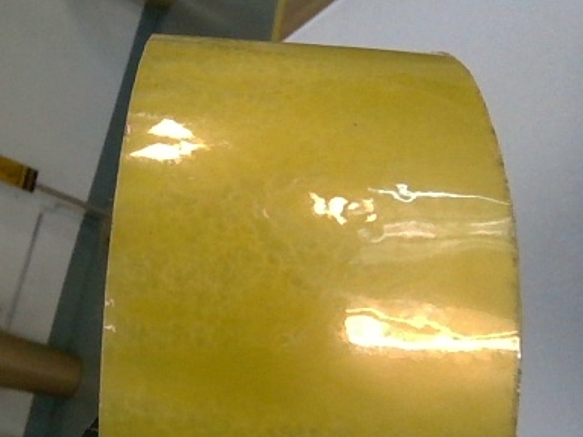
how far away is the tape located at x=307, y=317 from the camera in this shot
I'd estimate 0.068 metres.
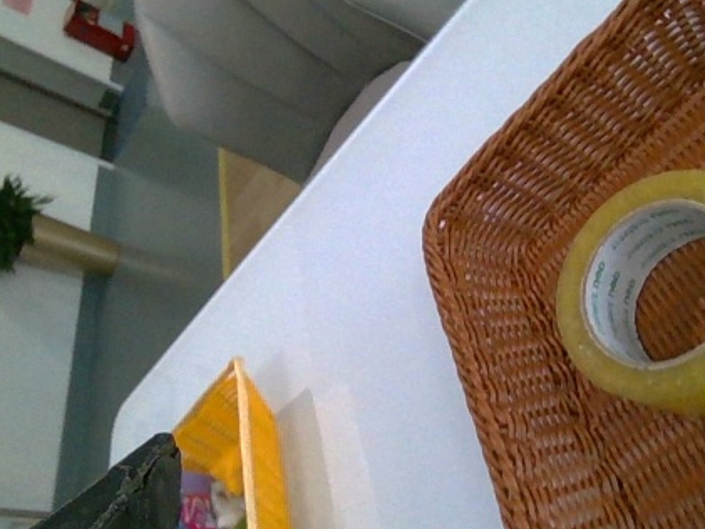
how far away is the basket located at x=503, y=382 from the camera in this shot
I'd estimate 0.380 metres.
